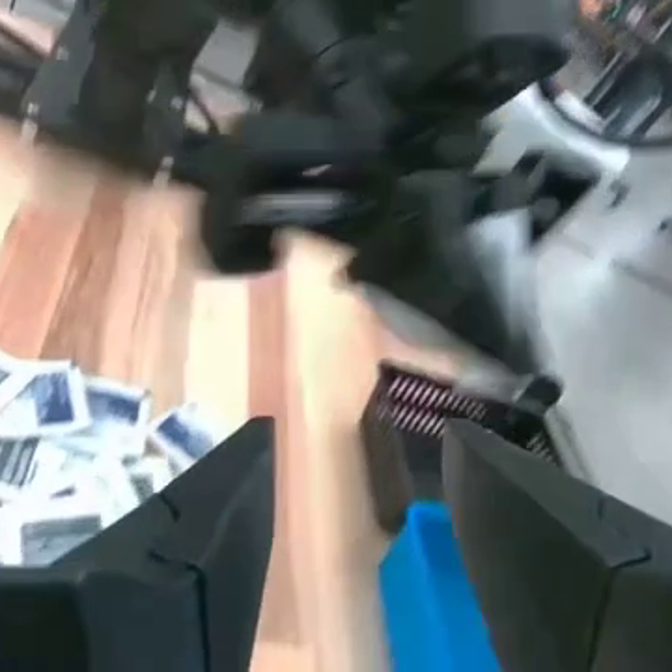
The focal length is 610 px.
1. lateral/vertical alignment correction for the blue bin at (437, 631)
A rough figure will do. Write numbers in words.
five centimetres to the right, eighteen centimetres down
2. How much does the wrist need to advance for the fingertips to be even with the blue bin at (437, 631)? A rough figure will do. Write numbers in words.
thirteen centimetres
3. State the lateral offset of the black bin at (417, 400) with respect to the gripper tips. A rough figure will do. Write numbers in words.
seven centimetres to the right
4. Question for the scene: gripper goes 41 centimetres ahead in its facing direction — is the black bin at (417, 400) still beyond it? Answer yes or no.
no
